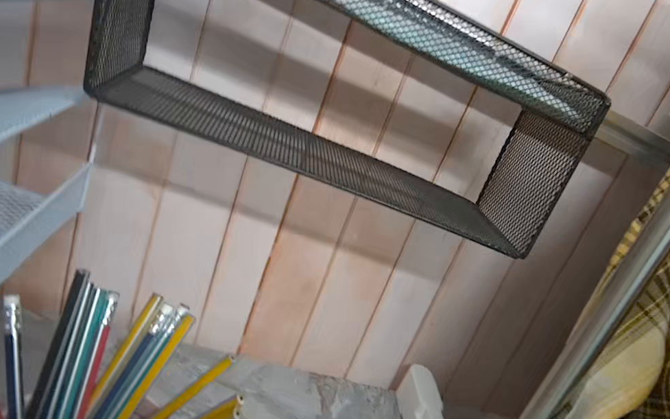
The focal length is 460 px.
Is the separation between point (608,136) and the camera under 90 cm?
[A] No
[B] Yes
[B] Yes

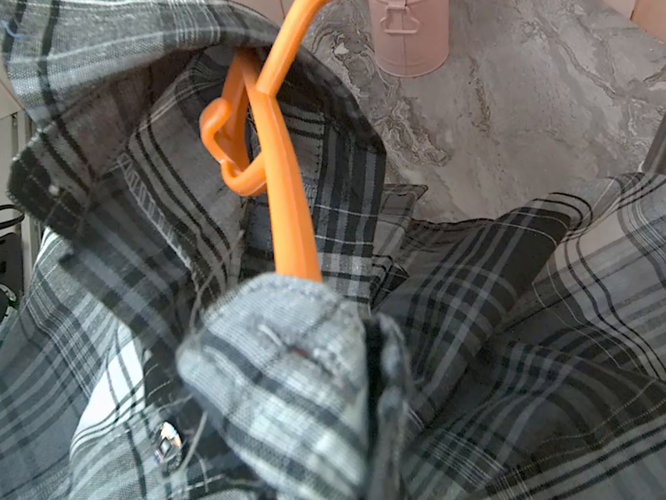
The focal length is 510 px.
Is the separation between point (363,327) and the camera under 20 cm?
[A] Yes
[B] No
[A] Yes

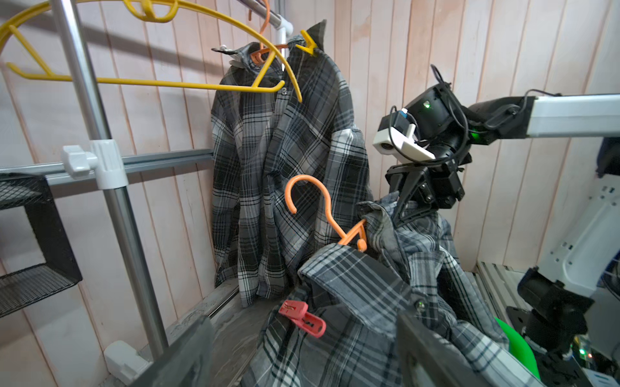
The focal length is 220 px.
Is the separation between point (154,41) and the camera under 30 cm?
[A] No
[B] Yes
[A] No

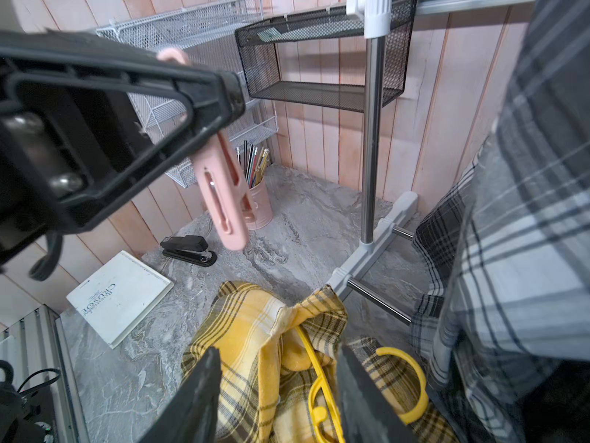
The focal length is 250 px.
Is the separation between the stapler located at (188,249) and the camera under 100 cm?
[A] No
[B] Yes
[B] Yes

